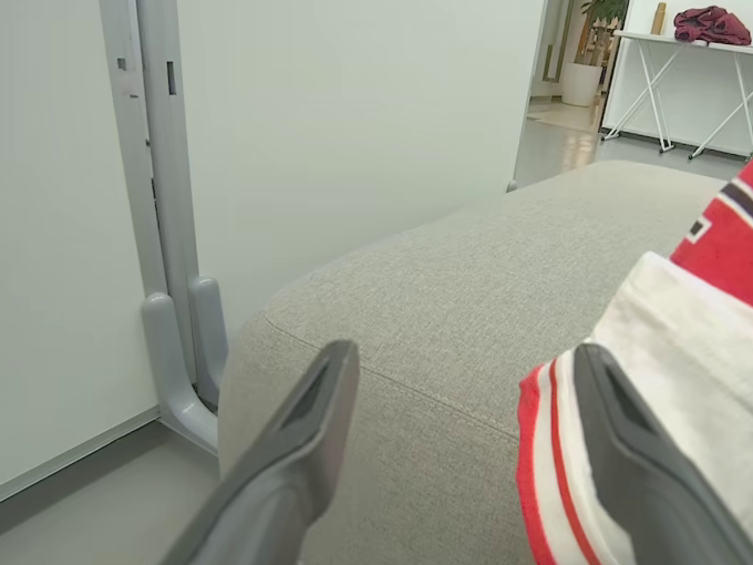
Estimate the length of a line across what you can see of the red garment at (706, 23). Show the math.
Physical size ~ 42.2 cm
Edge pixels: (674, 21), (745, 27)
Apparent size = sqrt((745 - 674)**2 + (27 - 21)**2) = 71 px
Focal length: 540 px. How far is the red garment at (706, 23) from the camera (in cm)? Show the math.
Depth = focal length * physical size / apparent size = 540 * 42.2 / 71 = 321.0 cm
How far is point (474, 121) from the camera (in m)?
1.179
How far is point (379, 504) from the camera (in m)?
0.401
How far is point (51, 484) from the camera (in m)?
0.666
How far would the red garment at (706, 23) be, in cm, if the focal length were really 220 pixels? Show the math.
Depth = focal length * physical size / apparent size = 220 * 42.2 / 71 = 130.8 cm
